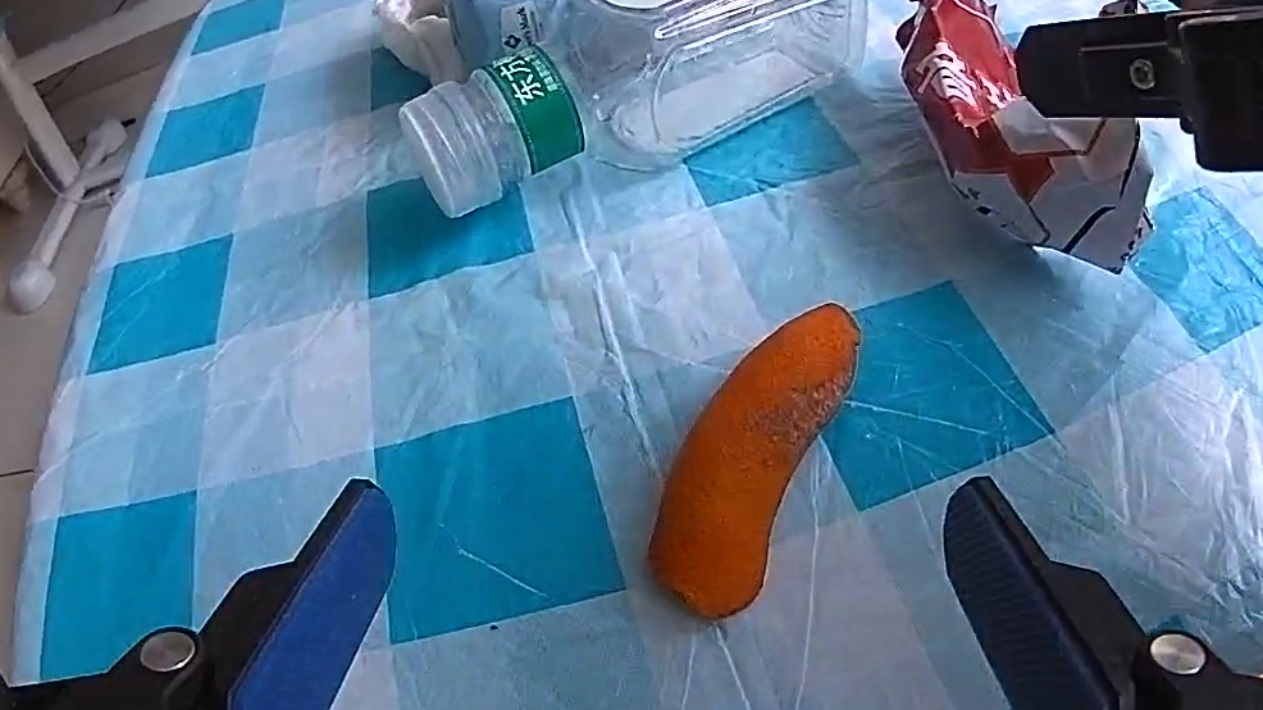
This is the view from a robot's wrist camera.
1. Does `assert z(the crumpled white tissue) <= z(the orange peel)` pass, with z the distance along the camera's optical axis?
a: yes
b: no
b
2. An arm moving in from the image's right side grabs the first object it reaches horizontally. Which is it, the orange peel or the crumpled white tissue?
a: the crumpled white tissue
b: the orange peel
b
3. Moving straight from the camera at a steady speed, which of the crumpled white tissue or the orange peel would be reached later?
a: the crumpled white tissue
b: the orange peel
a
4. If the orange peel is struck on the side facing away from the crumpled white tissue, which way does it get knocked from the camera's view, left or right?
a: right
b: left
b
